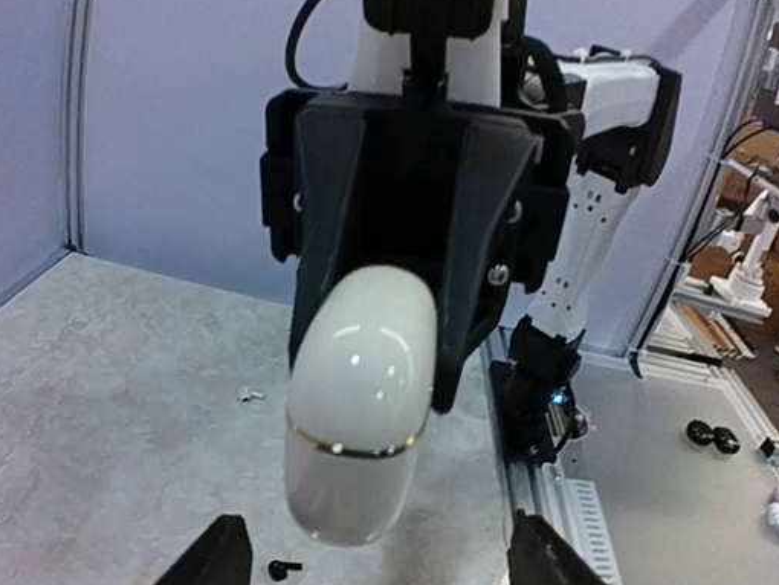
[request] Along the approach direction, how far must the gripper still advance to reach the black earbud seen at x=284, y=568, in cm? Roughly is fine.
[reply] The along-axis distance from the fingertips to the black earbud seen at x=284, y=568 works out to 19 centimeters.
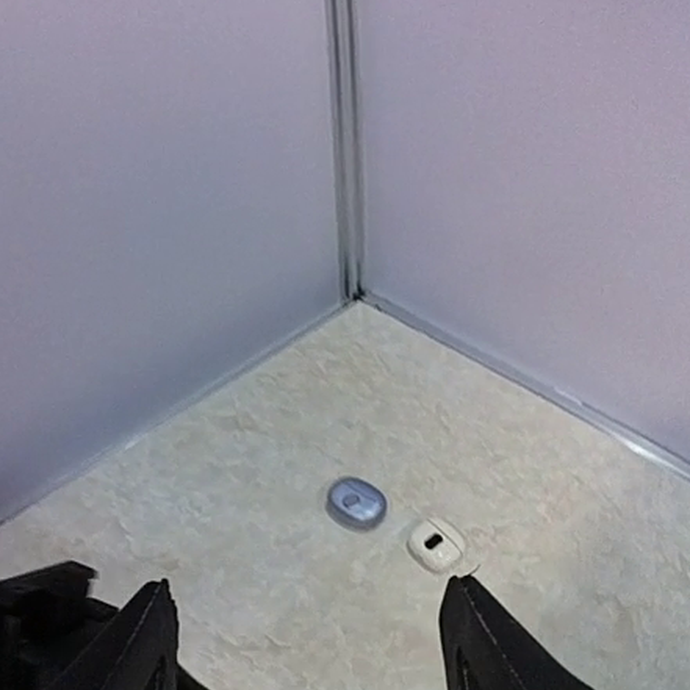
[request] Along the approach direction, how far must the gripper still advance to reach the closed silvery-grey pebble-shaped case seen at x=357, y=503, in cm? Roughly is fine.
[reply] The along-axis distance from the fingertips to the closed silvery-grey pebble-shaped case seen at x=357, y=503 works out to 34 centimeters.
